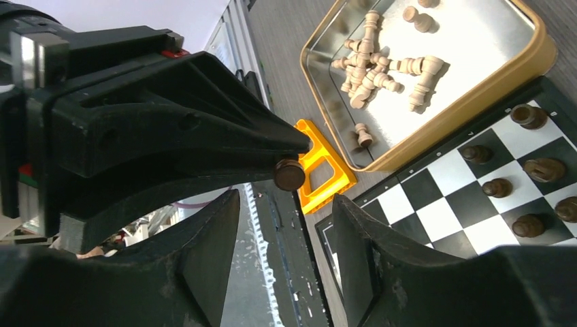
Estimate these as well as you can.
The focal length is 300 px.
If the image were mirrored left to right before planning, on which side, left or right, would the dark pawn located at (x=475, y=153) appear? -> left
Gripper yanks the dark pawn sideways, camera view: which way does it go, left or right? -> left
